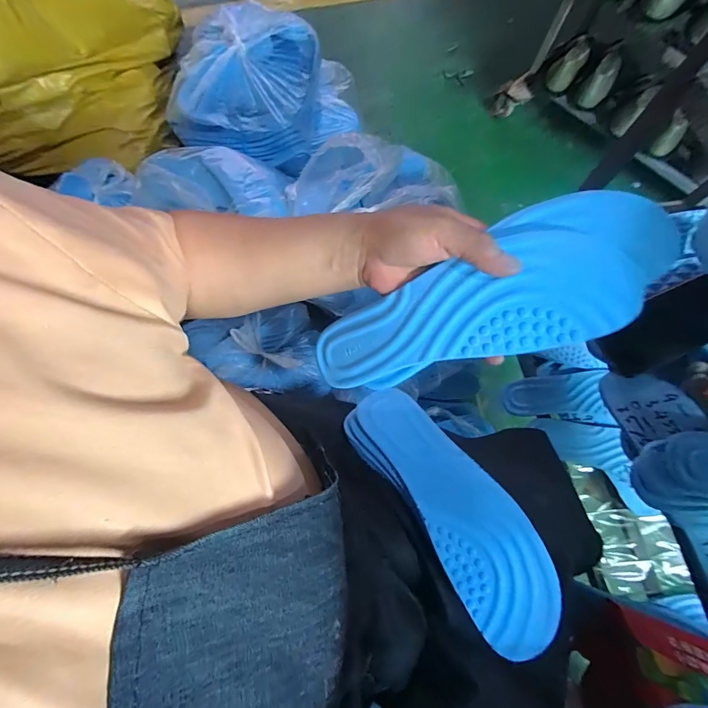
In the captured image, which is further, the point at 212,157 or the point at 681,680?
the point at 212,157

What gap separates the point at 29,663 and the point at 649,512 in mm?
733

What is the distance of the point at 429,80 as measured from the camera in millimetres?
1230

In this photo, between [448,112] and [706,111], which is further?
[448,112]

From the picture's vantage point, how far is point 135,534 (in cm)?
15.9

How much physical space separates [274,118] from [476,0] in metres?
1.161

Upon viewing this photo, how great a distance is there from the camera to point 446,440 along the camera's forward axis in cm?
36.3

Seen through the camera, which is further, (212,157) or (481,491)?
(212,157)

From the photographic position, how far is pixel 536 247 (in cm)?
25.7

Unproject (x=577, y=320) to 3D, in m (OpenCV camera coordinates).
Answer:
(0.157, -0.023, 0.255)

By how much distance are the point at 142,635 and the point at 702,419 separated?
52.1 centimetres

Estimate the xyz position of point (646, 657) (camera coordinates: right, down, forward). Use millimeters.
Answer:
(335, 348, 419)

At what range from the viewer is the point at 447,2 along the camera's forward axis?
134.4cm

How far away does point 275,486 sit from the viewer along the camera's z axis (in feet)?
0.723

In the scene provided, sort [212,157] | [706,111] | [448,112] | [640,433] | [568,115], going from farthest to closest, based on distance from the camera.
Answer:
1. [448,112]
2. [568,115]
3. [212,157]
4. [640,433]
5. [706,111]

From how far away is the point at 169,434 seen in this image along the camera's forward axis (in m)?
0.183

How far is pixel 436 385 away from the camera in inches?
28.89

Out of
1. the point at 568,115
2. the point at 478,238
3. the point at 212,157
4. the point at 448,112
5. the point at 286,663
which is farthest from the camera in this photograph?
the point at 448,112

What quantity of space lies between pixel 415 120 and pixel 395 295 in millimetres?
1245

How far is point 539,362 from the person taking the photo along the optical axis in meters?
0.637

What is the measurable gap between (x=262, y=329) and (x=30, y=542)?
624mm

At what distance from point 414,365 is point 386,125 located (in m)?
1.276

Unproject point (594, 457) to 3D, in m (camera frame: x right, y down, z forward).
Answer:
(0.381, 0.164, 0.578)
